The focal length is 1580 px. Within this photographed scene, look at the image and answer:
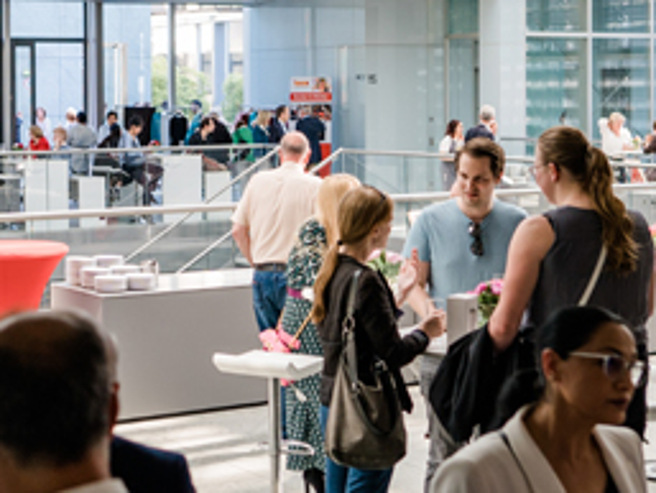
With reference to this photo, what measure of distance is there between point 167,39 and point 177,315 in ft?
65.7

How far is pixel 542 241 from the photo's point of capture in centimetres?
485

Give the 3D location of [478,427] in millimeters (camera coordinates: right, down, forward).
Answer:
(444, 541, 4772)

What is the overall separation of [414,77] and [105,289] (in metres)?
16.7

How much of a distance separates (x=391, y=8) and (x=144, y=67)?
17.4 feet

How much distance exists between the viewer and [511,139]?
81.0 ft

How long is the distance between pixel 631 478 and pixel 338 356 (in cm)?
238

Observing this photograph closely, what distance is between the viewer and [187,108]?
28733 millimetres

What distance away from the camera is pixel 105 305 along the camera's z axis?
29.6 ft

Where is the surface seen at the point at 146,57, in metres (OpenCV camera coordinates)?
(-3.30, -3.43, 28.60)

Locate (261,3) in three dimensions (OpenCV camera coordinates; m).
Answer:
(-1.19, -4.27, 28.00)

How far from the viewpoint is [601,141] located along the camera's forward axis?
2385 centimetres

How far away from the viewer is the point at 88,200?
1796cm

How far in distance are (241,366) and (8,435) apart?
4576 mm

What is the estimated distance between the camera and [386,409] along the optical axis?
16.2ft

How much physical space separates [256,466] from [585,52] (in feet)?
62.8

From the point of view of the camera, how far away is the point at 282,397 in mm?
7799

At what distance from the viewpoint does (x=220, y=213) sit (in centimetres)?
1097
